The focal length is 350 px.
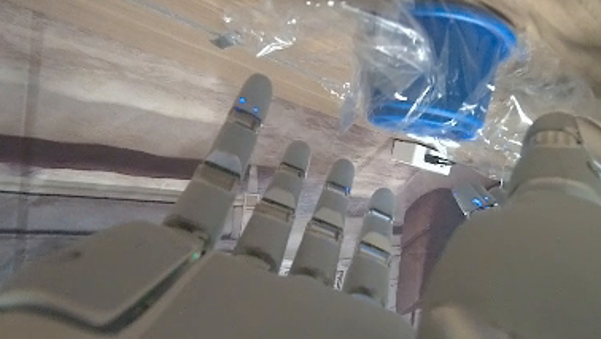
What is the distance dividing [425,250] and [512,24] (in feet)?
2.817

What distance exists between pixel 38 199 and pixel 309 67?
408 mm

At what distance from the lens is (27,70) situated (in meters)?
0.497

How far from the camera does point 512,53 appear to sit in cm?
16.8

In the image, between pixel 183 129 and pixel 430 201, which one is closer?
pixel 183 129

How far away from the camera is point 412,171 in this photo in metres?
0.877

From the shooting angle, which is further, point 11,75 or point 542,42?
point 11,75

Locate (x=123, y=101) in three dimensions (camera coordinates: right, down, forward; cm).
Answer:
(-25.5, -9.0, 54.9)

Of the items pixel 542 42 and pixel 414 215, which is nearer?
pixel 542 42

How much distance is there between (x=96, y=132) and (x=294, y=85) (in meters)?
0.290

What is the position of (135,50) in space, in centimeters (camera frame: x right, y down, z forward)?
(-23.6, -15.9, 55.3)

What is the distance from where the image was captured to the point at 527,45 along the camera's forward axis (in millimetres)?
172

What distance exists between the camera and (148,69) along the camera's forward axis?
56.2 centimetres

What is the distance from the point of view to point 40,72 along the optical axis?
0.503 meters

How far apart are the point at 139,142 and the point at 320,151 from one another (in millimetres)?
322

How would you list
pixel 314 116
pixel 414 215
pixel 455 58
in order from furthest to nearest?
pixel 414 215 > pixel 314 116 > pixel 455 58

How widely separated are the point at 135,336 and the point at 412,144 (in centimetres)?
78.2

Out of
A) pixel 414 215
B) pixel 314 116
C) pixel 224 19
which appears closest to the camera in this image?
pixel 224 19

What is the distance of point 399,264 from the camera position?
34.75 inches

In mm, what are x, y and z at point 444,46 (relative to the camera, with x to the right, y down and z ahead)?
(63, -49, 151)

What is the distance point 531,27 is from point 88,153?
1.811ft

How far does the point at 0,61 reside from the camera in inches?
19.06

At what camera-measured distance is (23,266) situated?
50.1 cm
